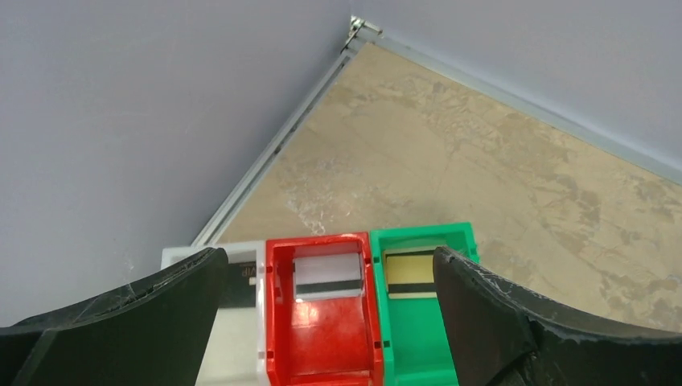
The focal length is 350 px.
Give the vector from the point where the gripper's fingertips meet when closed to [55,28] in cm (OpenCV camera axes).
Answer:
(-19.8, -14.3, 9.3)

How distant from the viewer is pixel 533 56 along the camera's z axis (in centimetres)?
49.5

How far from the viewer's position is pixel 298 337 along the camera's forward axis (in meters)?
0.435

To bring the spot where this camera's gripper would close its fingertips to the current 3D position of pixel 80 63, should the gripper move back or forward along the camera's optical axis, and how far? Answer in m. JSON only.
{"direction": "forward", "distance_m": 0.114}

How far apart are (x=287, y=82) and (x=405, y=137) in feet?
0.654

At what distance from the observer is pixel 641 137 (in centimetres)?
50.7

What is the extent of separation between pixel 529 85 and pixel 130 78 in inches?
21.19

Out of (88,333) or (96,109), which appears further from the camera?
(96,109)

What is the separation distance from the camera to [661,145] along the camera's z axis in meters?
0.501

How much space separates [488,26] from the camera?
19.42 inches

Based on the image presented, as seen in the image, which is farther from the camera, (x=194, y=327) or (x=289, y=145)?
(x=289, y=145)

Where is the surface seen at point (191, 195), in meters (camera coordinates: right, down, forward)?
(-0.205, -0.002, 0.455)

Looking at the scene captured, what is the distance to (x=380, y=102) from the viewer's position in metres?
0.558

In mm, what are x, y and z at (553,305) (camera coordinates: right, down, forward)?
(51, 27, 84)

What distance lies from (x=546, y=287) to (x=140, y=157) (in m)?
0.512

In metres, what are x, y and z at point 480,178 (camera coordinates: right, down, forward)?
(0.198, -0.026, 0.508)

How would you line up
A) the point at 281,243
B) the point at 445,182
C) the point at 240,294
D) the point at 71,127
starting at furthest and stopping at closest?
1. the point at 445,182
2. the point at 240,294
3. the point at 281,243
4. the point at 71,127

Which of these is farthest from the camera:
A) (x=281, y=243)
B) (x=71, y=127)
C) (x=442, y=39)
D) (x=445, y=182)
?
(x=442, y=39)

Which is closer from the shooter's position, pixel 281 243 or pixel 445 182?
pixel 281 243

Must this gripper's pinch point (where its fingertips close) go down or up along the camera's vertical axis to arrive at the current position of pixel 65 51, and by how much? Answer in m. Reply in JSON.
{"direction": "up", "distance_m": 0.132}

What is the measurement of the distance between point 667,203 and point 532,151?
7.66 inches

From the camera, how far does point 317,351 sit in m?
0.429

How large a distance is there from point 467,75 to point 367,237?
349 mm

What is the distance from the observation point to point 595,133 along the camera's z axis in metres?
0.530

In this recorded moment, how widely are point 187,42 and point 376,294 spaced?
322 millimetres

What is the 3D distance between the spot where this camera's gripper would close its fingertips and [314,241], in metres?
0.259

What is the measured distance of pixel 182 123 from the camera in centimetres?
38.1
